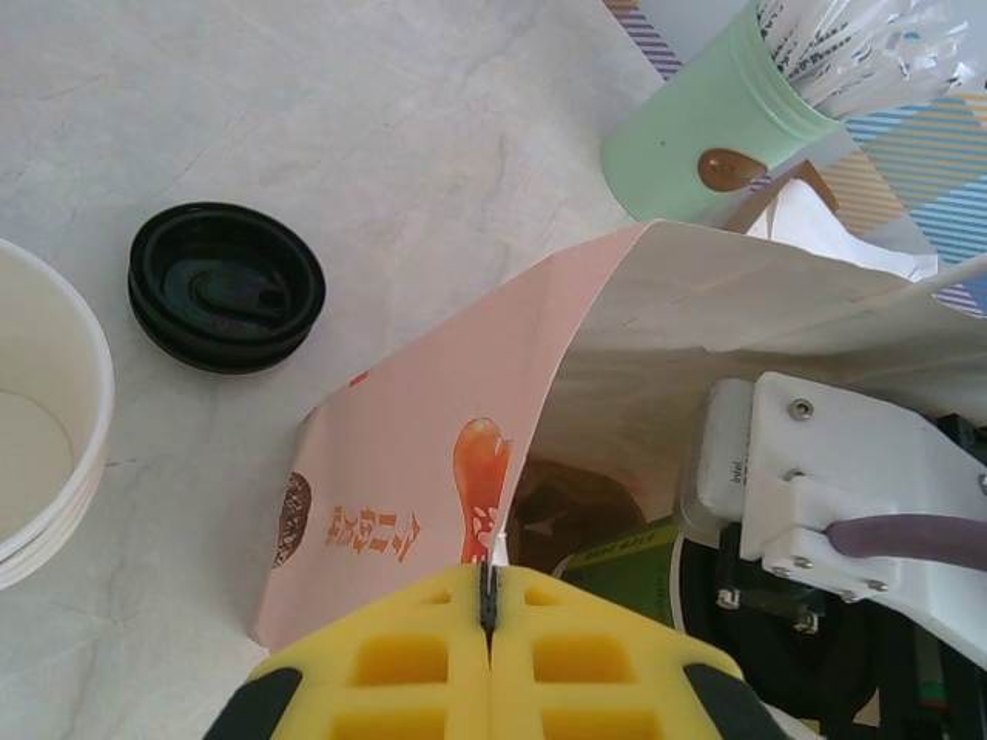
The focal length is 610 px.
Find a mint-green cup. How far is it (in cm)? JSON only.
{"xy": [731, 100], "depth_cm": 41.2}
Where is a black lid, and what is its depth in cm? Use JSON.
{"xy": [227, 289], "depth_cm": 30.6}
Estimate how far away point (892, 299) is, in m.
0.155
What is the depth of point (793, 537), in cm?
12.3
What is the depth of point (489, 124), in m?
0.463
